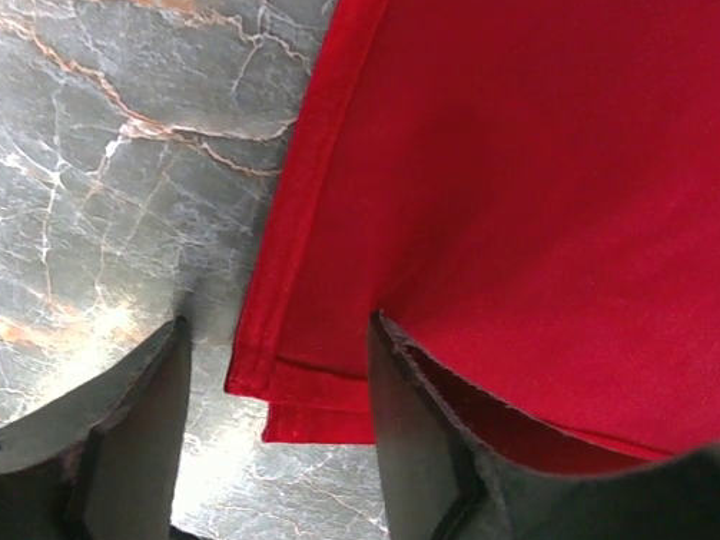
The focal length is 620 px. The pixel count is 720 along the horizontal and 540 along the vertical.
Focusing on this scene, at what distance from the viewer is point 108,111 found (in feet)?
0.378

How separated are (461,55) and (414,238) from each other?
40 mm

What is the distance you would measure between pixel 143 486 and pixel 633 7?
11.8cm

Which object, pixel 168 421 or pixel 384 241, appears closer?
pixel 168 421

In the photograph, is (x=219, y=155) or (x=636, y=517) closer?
(x=636, y=517)

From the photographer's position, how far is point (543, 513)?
5.2 cm

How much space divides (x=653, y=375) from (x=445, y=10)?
0.359 feet

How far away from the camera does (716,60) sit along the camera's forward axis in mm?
124

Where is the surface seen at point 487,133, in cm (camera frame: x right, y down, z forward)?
(2.5, -2.7, 12.7)

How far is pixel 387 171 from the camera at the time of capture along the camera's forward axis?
0.129m

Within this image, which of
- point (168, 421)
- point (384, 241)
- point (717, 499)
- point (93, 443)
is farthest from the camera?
point (384, 241)

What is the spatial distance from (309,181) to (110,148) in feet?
0.134

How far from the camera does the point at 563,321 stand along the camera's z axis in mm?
156

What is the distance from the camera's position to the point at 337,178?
128mm

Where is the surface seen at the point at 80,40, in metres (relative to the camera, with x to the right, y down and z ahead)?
(-0.051, -0.042, 0.107)

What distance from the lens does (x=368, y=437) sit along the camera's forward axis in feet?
0.565

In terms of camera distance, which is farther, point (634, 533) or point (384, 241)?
point (384, 241)

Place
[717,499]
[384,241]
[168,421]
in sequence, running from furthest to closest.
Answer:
[384,241]
[168,421]
[717,499]

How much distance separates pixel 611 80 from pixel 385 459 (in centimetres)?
8.5

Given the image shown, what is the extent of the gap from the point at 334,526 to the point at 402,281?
3.90 inches

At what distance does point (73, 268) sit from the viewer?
13.5 centimetres

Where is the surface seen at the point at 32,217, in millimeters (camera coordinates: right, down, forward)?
(-71, -11, 126)

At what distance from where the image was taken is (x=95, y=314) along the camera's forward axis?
0.143 metres
